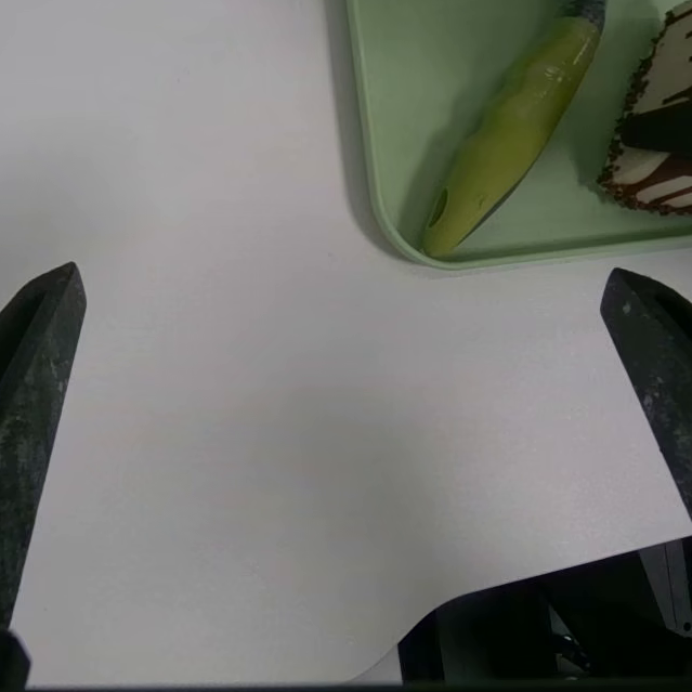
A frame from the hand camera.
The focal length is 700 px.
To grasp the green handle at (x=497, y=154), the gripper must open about 1 in.
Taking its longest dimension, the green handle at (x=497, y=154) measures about 5 in.
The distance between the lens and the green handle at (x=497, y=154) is 11 in.
